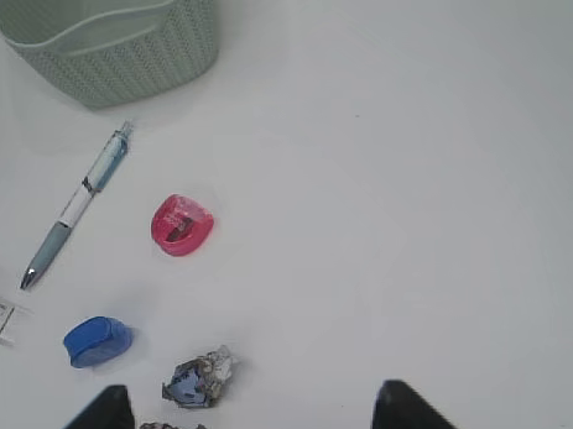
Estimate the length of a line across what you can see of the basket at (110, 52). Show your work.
Real size: about 14.0 cm
Edge pixels: (20, 54), (215, 54)
Size in the image = 215 - 20 = 195 px
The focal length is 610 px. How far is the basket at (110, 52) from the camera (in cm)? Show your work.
Depth = focal length * real size / size in the image = 610 * 14.0 / 195 = 43.8 cm
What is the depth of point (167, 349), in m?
0.412
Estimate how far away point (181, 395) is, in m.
0.393
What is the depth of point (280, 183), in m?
0.435
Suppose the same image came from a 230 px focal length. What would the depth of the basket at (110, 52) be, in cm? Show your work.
Depth = focal length * real size / size in the image = 230 * 14.0 / 195 = 16.5 cm
